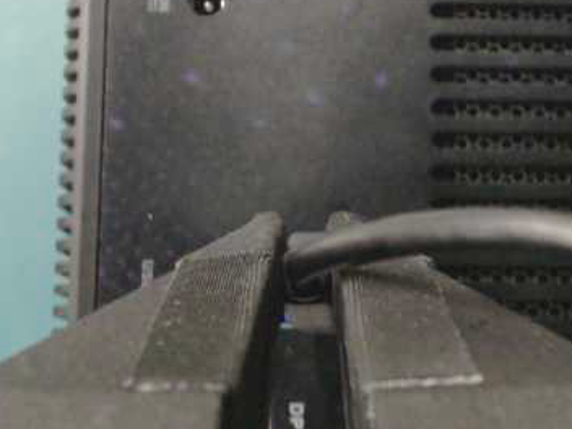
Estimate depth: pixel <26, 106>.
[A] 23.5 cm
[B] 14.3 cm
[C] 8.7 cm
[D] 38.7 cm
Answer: D
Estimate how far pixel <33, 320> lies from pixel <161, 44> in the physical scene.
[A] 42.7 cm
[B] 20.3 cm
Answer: B
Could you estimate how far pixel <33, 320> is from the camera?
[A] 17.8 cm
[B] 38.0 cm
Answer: B
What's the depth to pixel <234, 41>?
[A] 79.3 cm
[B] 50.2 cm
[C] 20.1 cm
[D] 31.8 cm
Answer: C
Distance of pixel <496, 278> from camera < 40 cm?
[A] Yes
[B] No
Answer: A
